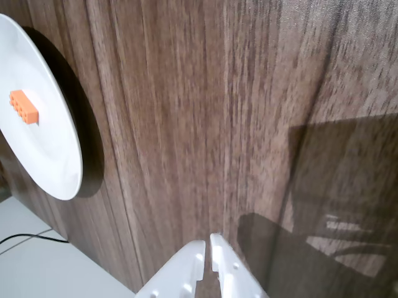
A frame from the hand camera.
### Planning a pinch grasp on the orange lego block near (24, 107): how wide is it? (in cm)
around 1.6cm

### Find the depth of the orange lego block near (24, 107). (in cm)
around 21.3cm

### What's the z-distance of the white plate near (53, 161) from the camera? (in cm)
around 23.7cm

